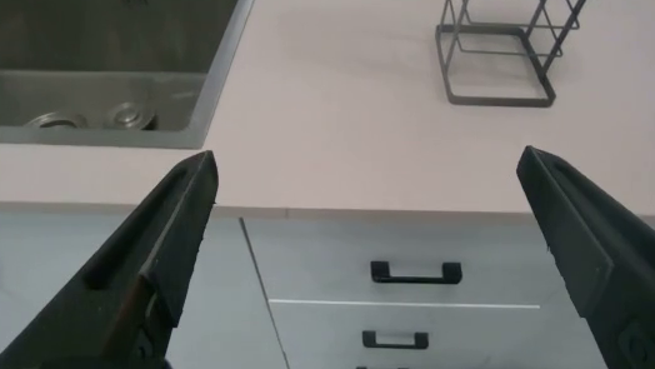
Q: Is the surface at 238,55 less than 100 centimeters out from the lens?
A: Yes
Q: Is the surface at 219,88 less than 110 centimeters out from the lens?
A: Yes
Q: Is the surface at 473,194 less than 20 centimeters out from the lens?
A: No
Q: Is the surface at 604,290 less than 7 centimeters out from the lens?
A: No
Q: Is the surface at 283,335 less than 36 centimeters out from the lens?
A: No
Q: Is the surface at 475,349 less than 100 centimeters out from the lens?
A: Yes
